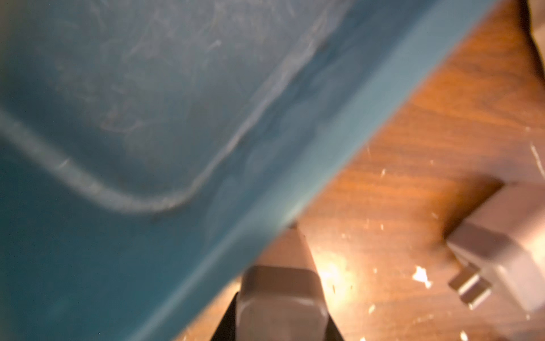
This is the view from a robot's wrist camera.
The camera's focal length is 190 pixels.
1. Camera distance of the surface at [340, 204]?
I'd say 9.6 cm.
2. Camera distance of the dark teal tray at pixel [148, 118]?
I'd say 7.8 cm.
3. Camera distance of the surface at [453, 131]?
I'd say 9.4 cm.
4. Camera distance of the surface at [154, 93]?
I'd say 7.6 cm.
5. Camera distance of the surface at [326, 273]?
I'd say 10.5 cm.
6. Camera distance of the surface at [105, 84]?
I'd say 7.4 cm.
